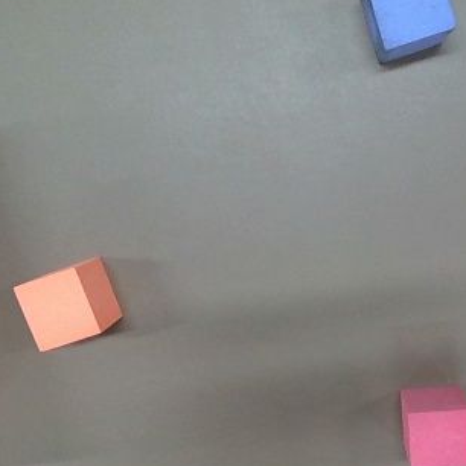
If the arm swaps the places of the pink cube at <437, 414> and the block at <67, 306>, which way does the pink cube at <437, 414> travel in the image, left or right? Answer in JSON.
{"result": "left"}
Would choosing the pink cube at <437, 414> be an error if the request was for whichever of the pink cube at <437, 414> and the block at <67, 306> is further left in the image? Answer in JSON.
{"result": "yes"}
